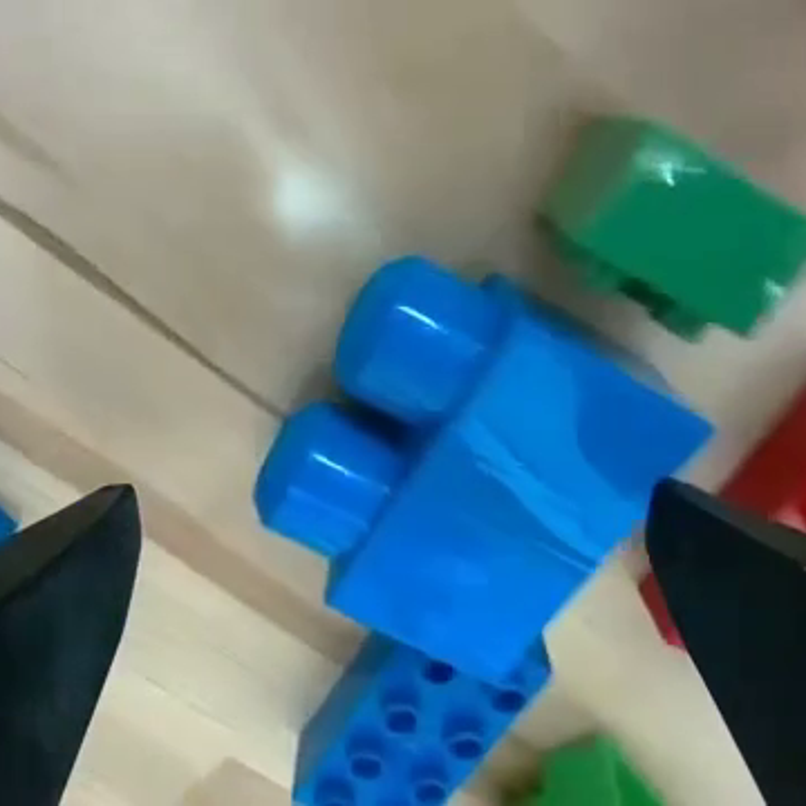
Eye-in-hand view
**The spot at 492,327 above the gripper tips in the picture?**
Yes.

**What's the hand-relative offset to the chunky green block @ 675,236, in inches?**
Roughly 1.5 inches right, 1.6 inches up and 0.5 inches forward.

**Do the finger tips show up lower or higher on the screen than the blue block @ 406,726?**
The finger tips are higher in the picture.

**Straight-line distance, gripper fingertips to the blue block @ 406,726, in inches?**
2.9 inches in a straight line.

